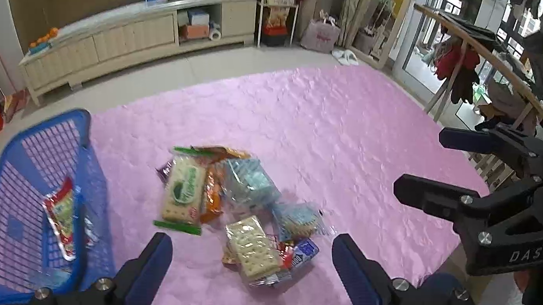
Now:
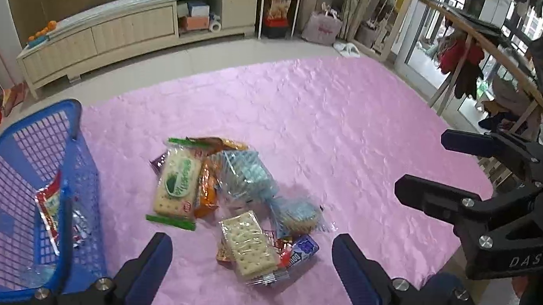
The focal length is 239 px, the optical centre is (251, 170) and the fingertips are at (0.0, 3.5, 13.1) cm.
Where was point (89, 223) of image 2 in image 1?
[99, 229]
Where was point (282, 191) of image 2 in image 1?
[283, 197]
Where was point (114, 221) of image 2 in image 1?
[122, 227]
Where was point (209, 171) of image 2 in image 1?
[214, 179]
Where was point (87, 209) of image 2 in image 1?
[98, 215]
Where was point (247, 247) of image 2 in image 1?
[251, 250]
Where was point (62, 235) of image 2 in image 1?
[77, 240]
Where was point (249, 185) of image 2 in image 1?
[252, 192]
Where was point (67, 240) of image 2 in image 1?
[81, 246]
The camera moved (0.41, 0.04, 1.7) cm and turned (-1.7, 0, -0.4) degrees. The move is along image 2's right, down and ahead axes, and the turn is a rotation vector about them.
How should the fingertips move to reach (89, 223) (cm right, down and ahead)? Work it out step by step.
Same point in image 1: (99, 229)
Lens distortion: too large to triangulate
Depth ≈ 23.7 cm
Right of the camera ≈ -19.7 cm
Down from the camera ≈ 6.5 cm
Offset = (right, down, depth) - fingertips = (-19.7, 6.5, 23.7) - (0.0, 3.5, 13.1) = (-19.7, 3.0, 10.6) cm
Between the fingers? no
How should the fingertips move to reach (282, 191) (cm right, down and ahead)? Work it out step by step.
Same point in image 1: (283, 197)
Lens distortion: small
Corrected for the turn = (283, 197) rotated by (1.7, 0, 0.4) degrees = (283, 190)
Parallax in x = 283 - 282 = 1 px, too small to triangulate
Depth ≈ 34.2 cm
Right of the camera = (x - centre x) × depth / focal length = (282 - 251) × 34.2 / 239 = 4.4 cm
Down from the camera = (y - centre y) × depth / focal length = (191 - 170) × 34.2 / 239 = 3.0 cm
Offset = (right, down, depth) - fingertips = (4.4, 3.0, 34.2) - (0.0, 3.5, 13.1) = (4.4, -0.5, 21.1) cm
Between the fingers? no
